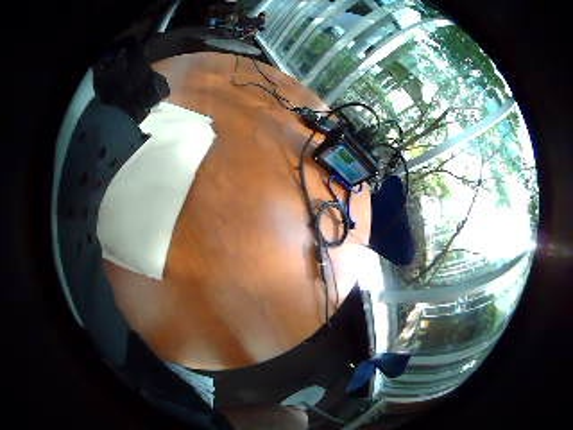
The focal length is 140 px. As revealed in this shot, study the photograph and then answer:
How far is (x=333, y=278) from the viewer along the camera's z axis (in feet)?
0.697

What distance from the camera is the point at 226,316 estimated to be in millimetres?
110
